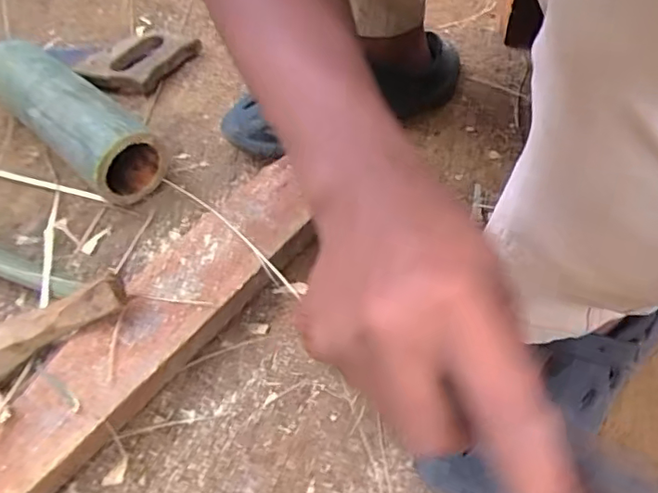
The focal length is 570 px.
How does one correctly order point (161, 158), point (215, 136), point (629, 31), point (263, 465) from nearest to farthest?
1. point (629, 31)
2. point (263, 465)
3. point (161, 158)
4. point (215, 136)

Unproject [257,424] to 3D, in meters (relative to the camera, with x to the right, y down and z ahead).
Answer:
(-0.060, 0.152, 0.484)

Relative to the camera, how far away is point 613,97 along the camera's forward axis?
14.1 cm

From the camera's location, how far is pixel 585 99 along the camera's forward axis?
149mm

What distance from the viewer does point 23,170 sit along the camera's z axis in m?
0.68

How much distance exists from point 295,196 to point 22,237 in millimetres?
300

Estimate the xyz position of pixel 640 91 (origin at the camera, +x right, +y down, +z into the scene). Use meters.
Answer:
(0.075, -0.038, 0.133)

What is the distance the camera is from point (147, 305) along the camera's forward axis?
1.666 ft

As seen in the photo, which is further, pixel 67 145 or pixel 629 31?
pixel 67 145

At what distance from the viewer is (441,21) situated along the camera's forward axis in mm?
731

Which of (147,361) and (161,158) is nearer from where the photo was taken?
(147,361)

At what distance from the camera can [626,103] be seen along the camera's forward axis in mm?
139

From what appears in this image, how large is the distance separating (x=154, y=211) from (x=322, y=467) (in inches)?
12.80

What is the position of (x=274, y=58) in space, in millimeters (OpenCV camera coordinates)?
(-28, -98, 298)

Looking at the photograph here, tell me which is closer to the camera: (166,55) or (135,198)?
(135,198)

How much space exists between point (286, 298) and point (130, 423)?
17.1cm

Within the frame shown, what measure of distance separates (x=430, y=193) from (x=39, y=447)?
387 mm

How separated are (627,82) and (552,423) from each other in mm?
101

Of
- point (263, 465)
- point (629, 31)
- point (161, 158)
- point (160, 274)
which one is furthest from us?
point (161, 158)

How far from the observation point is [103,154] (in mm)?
549

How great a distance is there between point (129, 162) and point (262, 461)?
1.105 ft

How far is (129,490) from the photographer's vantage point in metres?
0.47

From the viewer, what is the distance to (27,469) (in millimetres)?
445
